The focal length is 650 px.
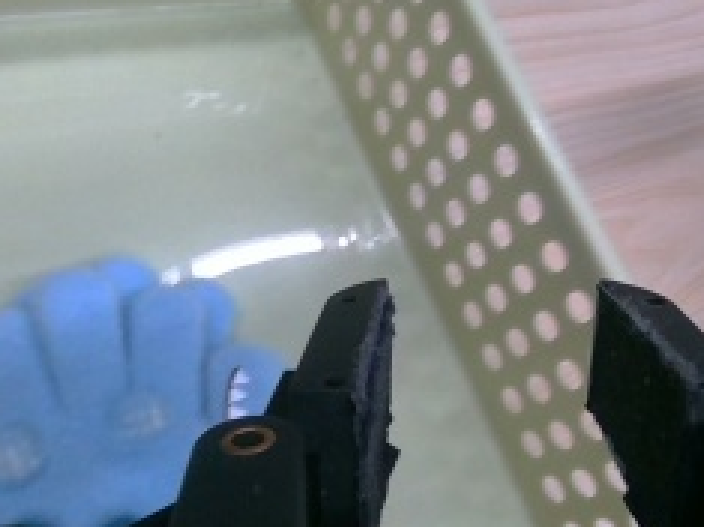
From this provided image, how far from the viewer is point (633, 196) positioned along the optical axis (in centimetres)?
28.1

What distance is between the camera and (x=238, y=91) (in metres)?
0.246

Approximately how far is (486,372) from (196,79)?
145mm

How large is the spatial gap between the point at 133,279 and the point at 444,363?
10.4cm

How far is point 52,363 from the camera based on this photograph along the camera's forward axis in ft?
0.587

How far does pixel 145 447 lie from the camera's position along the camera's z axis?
0.171 metres

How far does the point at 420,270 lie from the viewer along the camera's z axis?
0.233 meters

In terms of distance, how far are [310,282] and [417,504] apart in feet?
0.268

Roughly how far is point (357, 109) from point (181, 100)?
62 millimetres

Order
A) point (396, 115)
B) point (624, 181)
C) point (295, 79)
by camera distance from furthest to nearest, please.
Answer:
point (624, 181) > point (295, 79) > point (396, 115)

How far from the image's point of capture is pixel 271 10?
0.863ft

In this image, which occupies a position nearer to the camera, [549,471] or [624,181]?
[549,471]

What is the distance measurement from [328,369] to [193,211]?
6.37 inches

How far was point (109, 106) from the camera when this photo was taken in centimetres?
23.1

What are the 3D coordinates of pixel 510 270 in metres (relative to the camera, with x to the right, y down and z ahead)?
(0.048, 0.002, 0.190)

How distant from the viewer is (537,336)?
0.610 feet

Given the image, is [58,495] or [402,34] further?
[402,34]

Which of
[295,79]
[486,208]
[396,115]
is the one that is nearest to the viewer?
[486,208]

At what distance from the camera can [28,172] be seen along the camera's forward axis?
0.215 metres

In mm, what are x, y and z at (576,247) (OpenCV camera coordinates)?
(59, -4, 164)

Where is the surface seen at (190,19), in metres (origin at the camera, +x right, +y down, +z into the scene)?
(-0.058, -0.089, 0.252)

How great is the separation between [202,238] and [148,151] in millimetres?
35

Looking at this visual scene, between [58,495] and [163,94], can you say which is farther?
[163,94]
